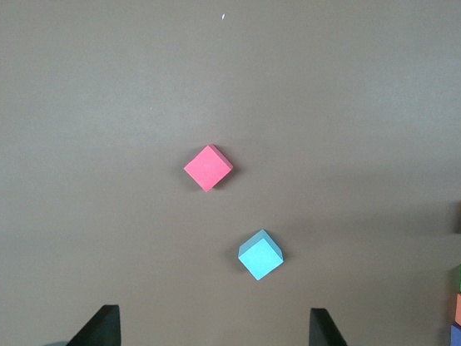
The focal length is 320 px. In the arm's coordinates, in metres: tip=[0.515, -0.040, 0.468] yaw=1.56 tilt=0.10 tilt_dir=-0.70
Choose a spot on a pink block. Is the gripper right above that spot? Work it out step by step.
Pink block: pixel (210, 166)
Where the gripper would land: (245, 195)
Offset right in the image ≈ -0.060 m
Offset up in the image ≈ 0.060 m
Image right, in the arm's axes = (cos(yaw), sin(yaw)) = (cos(1.56), sin(1.56)) = (0.011, 1.000)
Image up, in the arm's axes = (-sin(yaw), cos(yaw)) = (-1.000, 0.011)
Move = offset right × image right + offset up × image up = -0.060 × (0.011, 1.000) + 0.060 × (-1.000, 0.011) = (-0.061, -0.059) m
Target = tip + move = (0.515, -0.040) + (-0.061, -0.059) = (0.454, -0.099) m
Length of the move = √((-0.061)² + (-0.059)²) = 0.085 m
Lined up (within 0.02 m)? 0.085 ≥ 0.02, so no
